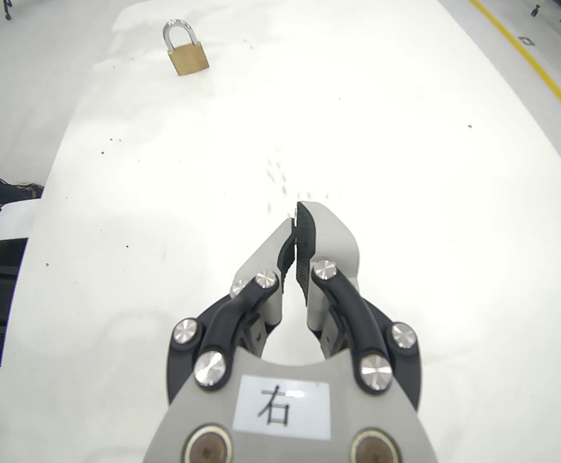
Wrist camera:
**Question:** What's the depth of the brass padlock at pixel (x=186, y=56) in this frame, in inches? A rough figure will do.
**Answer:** 11 inches.

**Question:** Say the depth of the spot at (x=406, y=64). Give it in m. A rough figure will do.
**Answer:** 0.27 meters.

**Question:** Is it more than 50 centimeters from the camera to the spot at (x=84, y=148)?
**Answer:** No.

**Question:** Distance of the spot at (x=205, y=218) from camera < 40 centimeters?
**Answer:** Yes.

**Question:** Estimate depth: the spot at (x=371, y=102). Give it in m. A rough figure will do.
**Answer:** 0.25 meters.

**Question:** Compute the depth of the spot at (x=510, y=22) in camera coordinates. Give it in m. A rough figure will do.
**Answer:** 1.49 meters.

